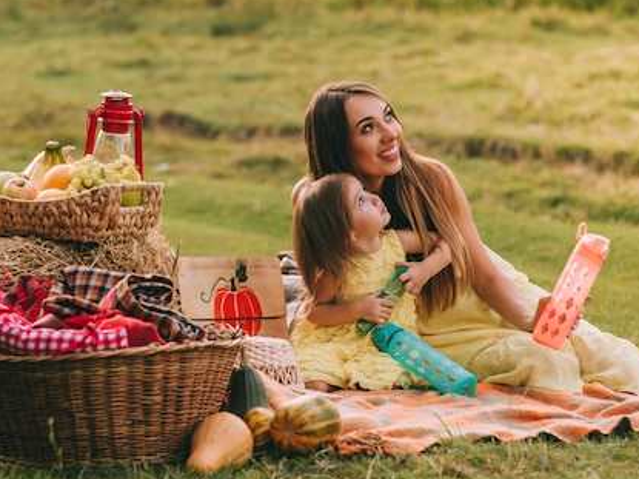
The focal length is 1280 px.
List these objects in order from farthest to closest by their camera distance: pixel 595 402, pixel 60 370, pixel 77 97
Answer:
pixel 77 97, pixel 595 402, pixel 60 370

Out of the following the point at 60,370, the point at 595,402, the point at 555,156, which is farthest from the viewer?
the point at 555,156

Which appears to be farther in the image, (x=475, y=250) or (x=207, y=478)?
(x=475, y=250)

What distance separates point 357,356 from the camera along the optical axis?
6311mm

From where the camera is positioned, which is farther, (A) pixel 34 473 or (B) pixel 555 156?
(B) pixel 555 156

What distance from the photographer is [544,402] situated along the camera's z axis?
19.6 feet

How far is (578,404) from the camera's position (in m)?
5.89

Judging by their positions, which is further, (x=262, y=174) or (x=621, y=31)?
(x=621, y=31)

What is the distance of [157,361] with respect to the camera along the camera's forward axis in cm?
485

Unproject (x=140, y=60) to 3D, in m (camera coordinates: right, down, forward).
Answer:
(-2.89, -2.89, 20.60)

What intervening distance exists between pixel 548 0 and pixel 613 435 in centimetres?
1613

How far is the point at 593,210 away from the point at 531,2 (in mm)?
9411

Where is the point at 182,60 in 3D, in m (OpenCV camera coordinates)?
(-2.19, -2.86, 20.39)

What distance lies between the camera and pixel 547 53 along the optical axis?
1827cm

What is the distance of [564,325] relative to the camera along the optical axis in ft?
19.9

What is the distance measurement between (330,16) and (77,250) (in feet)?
56.2

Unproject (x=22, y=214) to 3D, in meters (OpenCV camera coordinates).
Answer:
(-1.32, -0.11, 5.67)

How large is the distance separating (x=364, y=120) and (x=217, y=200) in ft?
21.4

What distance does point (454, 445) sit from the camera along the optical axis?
5193 mm

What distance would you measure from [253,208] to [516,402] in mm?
6792

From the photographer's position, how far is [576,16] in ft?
65.0

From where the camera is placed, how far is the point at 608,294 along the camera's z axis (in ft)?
30.4

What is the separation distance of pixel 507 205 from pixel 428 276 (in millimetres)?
6333
